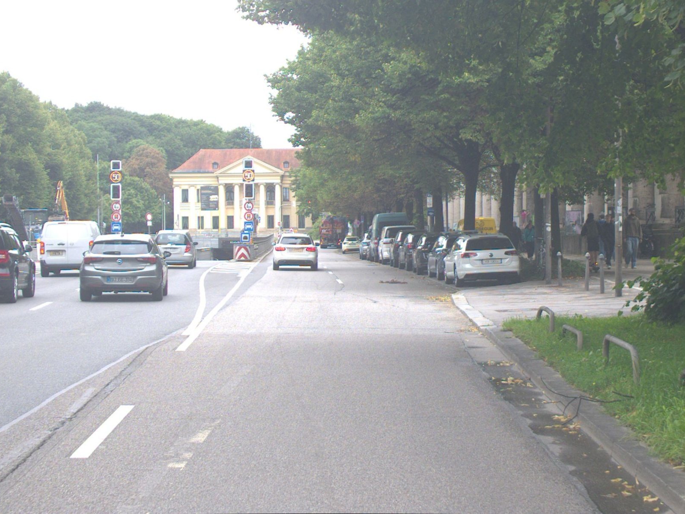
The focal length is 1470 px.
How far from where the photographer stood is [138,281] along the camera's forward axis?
30924 mm

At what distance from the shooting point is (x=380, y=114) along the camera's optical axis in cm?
3754

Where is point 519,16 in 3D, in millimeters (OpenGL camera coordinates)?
(2328, 3144, -19309)

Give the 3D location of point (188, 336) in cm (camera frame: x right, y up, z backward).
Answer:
(-225, -116, -2141)

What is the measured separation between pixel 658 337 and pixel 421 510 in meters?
10.3

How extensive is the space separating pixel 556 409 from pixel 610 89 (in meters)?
7.20

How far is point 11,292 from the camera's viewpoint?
29.9 meters

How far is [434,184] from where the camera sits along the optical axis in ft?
240

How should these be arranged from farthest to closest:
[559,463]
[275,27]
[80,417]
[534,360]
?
[275,27] → [534,360] → [80,417] → [559,463]

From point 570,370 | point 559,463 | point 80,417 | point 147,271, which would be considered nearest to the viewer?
point 559,463

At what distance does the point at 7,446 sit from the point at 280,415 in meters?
2.60

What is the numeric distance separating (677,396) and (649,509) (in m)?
2.02

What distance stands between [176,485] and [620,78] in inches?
456

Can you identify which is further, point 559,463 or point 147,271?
point 147,271

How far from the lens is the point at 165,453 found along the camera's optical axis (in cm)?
1009

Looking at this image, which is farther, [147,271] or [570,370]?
[147,271]

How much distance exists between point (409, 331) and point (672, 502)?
1470 centimetres

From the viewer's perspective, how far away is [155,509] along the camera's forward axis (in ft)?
26.9

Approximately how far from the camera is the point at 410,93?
128ft

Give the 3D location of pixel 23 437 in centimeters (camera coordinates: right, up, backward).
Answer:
(-236, -133, -1085)

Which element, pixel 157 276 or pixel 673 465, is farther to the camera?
pixel 157 276

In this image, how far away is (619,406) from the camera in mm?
11663

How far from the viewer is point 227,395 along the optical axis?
13724 millimetres
